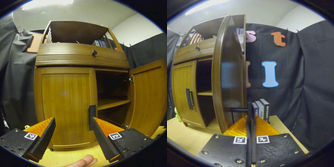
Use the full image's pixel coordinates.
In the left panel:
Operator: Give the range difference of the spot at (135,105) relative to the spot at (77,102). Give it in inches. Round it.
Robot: 3 in
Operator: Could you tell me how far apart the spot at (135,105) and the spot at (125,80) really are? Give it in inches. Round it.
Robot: 8 in
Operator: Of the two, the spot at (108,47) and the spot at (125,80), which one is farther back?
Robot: the spot at (108,47)
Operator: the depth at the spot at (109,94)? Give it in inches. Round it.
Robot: 26 in
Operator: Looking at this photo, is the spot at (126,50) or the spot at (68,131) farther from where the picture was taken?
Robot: the spot at (126,50)
